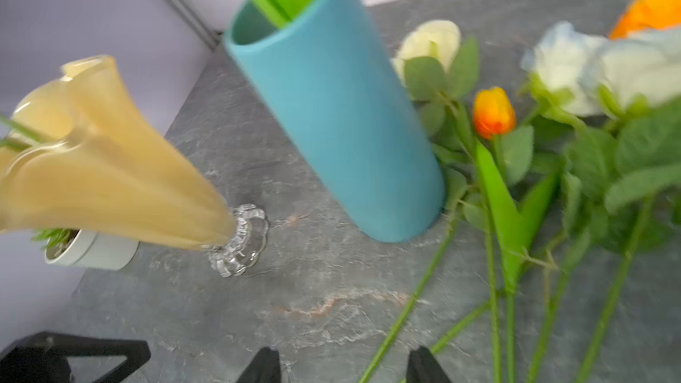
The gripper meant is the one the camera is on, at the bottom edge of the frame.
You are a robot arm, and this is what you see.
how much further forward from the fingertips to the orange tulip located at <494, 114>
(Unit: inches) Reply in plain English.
Depth-wise, along the approach, the orange tulip located at <494, 114> lies in front of the fingers by 8.1 inches.
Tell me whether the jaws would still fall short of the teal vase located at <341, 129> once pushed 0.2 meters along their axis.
No.
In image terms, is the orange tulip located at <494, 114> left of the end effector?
No.
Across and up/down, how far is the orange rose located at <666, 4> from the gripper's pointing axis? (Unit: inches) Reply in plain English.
To center the orange rose located at <666, 4> on the tool axis, the gripper moves 10.0 inches to the right and 4.3 inches up.
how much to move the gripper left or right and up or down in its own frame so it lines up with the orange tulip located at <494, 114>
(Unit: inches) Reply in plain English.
The sideways and vertical offset from the gripper's axis to the orange tulip located at <494, 114> is 5.3 inches to the right and 1.2 inches up.
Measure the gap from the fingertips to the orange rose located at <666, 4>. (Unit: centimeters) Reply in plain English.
The orange rose located at <666, 4> lies roughly 34.9 centimeters from the fingertips.
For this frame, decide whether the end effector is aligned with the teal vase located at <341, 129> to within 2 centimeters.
No.
